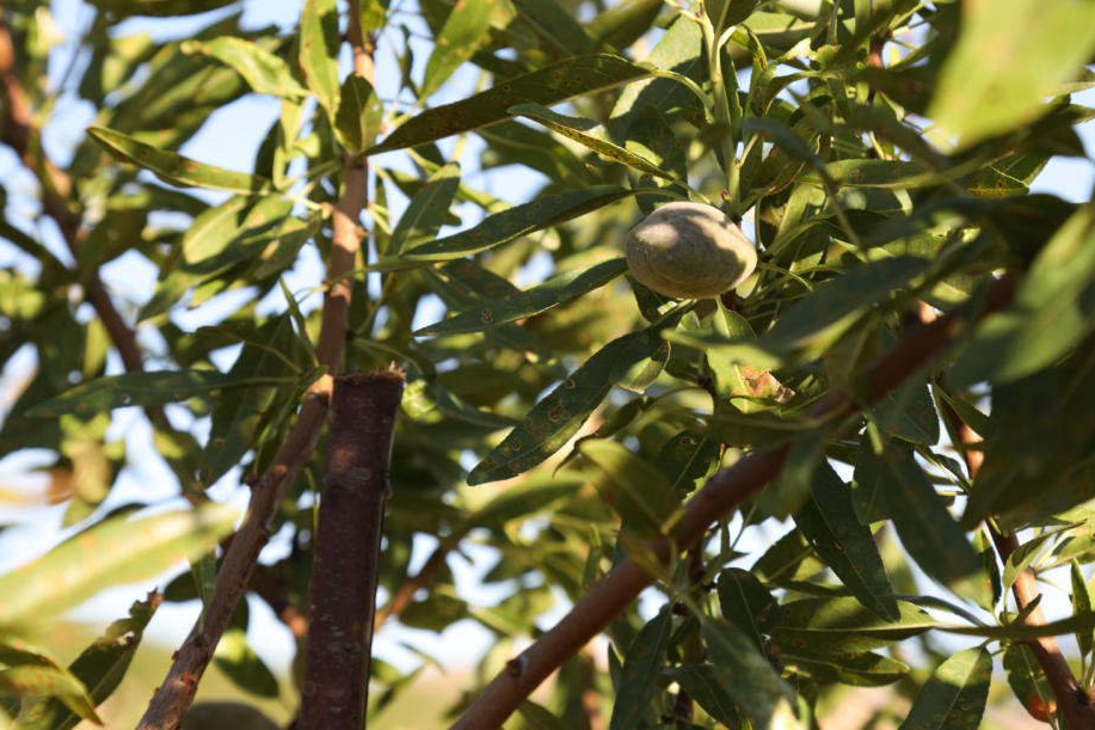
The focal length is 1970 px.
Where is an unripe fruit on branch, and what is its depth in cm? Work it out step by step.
Pixel: (689, 252)
Endpoints: (626, 246), (755, 257)
Span in pixels = √((755 - 626)² + (257 - 246)²) = 129 px
Physical span ≈ 3.6 cm
Distance = focal length · physical span / span in pixels = 1970 · 3.6 / 129 = 55.0 cm
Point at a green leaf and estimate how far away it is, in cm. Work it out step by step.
Pixel: (516, 94)
Endpoints: (369, 152), (650, 71)
Span in pixels = √((650 - 369)² + (152 - 71)²) = 292 px
Physical span ≈ 8.3 cm
Distance = focal length · physical span / span in pixels = 1970 · 8.3 / 292 = 56.0 cm
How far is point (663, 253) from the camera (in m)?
0.55
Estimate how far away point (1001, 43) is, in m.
0.37
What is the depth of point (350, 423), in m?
0.63
